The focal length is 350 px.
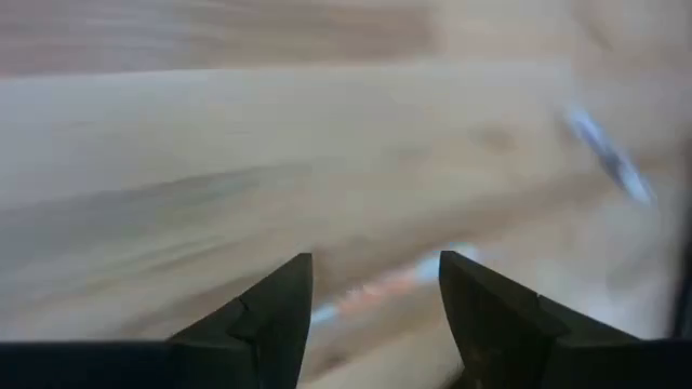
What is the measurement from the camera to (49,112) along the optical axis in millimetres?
122

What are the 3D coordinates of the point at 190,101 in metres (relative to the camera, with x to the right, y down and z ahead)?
(-0.065, -0.040, 0.145)

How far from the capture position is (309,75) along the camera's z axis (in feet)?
0.553

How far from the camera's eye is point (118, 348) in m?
0.034

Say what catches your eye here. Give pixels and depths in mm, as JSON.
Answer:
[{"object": "station", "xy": [378, 287], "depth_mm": 218}]

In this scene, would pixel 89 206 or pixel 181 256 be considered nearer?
pixel 89 206

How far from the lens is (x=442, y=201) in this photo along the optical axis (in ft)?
0.761

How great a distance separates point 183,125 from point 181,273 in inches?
2.57

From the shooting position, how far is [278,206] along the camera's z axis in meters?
0.174

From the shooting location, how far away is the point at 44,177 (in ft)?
0.411

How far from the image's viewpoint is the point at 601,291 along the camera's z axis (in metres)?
0.391

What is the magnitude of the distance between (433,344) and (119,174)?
226 mm

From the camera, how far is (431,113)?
0.212 metres

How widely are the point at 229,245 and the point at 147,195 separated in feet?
0.137

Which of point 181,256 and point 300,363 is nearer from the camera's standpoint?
point 300,363

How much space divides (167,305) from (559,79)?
1.006 ft

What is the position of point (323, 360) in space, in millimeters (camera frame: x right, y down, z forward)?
(-14, 96, 207)

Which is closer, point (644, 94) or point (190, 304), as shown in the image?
point (190, 304)
